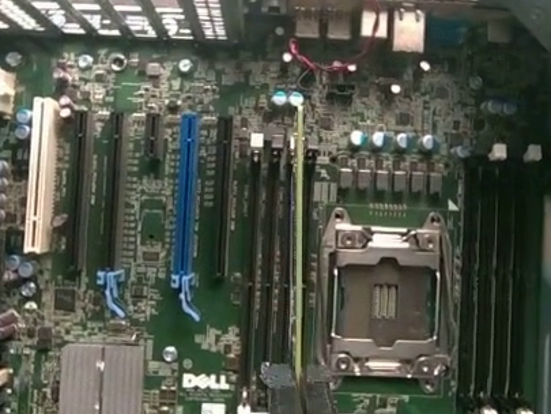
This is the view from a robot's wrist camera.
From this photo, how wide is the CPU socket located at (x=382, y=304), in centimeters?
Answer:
7.3
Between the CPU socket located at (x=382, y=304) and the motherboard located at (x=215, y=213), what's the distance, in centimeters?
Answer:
10.9
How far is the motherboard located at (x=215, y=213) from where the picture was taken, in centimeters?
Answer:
30.8
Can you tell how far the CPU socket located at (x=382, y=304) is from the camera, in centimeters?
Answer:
30.6
